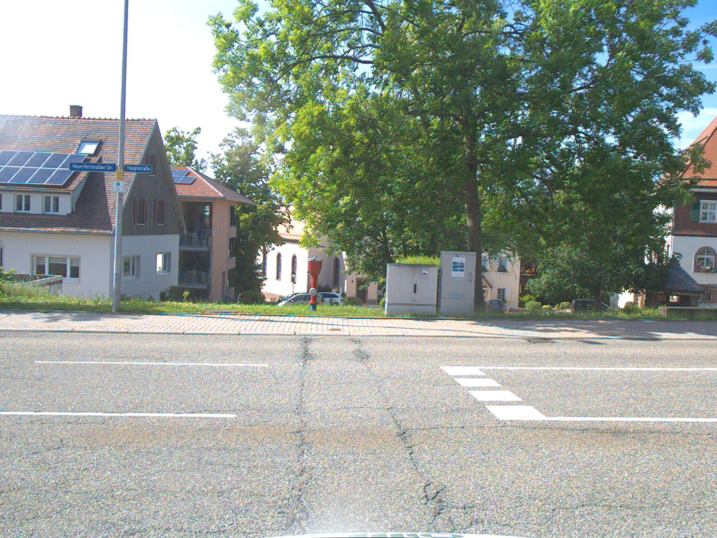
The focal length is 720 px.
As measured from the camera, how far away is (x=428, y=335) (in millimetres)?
13443

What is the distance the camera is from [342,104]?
15.9 meters

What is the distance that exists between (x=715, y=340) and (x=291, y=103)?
35.8 feet

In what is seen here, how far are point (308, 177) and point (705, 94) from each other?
422 inches

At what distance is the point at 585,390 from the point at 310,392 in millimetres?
3221

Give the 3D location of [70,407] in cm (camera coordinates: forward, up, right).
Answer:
(712, -129, -282)

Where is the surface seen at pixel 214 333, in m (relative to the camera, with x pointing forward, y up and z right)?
(13.19, -1.12, -2.61)

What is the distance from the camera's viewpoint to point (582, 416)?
7.07 m

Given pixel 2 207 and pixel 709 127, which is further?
pixel 709 127

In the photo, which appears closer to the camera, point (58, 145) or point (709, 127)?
point (58, 145)

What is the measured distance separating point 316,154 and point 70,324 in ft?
19.8

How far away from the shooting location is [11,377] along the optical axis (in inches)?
340

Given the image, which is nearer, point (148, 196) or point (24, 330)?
point (24, 330)

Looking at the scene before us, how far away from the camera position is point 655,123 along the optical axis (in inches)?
689

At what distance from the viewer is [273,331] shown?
532 inches

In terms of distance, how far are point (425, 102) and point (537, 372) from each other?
838 centimetres

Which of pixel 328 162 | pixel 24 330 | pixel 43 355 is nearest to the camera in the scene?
pixel 43 355

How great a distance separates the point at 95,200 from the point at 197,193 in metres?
23.5

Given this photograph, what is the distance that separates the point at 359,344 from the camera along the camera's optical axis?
39.4 feet

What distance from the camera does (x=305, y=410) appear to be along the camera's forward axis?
721cm

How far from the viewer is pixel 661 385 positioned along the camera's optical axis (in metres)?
8.88

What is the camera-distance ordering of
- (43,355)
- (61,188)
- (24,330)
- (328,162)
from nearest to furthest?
(43,355) → (24,330) → (328,162) → (61,188)

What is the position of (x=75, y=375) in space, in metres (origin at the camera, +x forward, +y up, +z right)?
(8.88, -1.23, -3.45)
